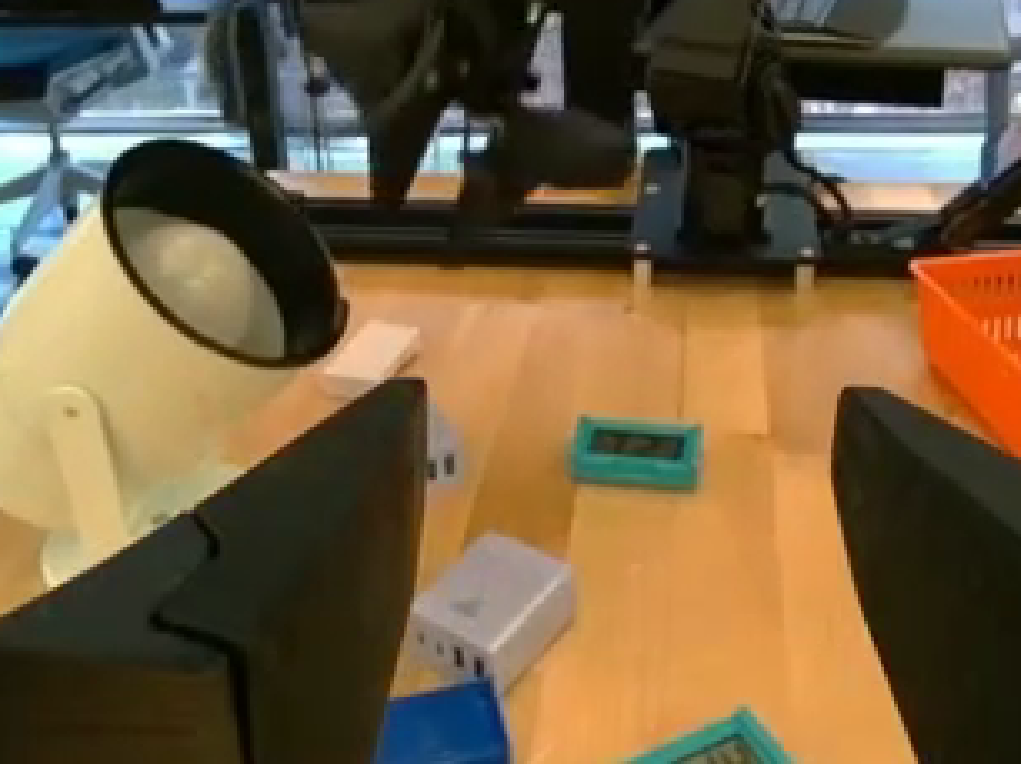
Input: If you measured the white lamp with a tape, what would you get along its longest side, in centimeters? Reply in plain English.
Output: Roughly 16.8 cm at its longest.
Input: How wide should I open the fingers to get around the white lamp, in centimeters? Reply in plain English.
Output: Roughly 9.6 cm.
